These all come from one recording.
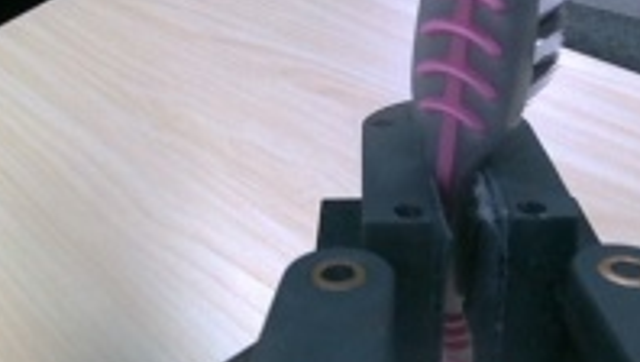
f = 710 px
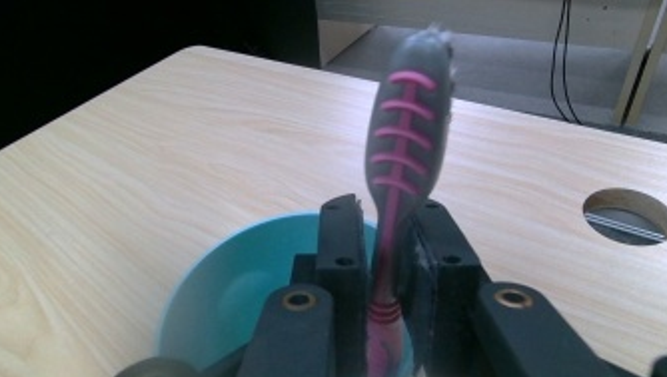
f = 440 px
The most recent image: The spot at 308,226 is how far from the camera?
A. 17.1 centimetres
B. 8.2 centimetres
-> A. 17.1 centimetres
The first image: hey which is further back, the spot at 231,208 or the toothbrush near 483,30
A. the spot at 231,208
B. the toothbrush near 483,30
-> A. the spot at 231,208
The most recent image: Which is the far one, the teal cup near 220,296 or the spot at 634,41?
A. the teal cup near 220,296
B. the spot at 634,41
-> B. the spot at 634,41
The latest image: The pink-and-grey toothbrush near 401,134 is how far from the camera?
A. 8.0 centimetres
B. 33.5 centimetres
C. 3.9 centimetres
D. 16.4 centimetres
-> A. 8.0 centimetres
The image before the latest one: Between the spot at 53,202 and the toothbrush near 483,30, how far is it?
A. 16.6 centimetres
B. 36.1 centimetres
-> B. 36.1 centimetres
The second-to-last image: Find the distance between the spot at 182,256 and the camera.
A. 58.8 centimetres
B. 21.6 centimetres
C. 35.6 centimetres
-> C. 35.6 centimetres
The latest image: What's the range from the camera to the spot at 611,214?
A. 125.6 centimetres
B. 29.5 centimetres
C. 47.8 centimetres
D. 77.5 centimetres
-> B. 29.5 centimetres
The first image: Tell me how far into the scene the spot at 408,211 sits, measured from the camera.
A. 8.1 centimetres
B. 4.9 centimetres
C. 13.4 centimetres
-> A. 8.1 centimetres
